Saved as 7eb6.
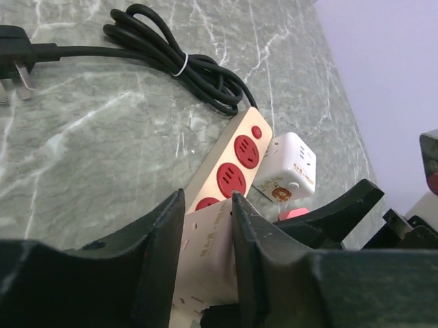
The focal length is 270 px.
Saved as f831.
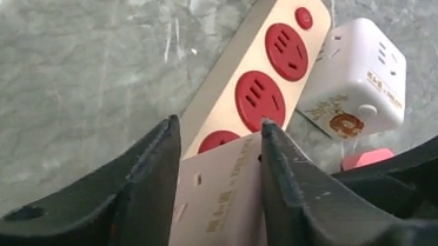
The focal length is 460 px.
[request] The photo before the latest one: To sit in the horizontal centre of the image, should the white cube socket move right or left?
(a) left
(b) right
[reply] (a) left
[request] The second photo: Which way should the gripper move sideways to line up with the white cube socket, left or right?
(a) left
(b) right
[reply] (b) right
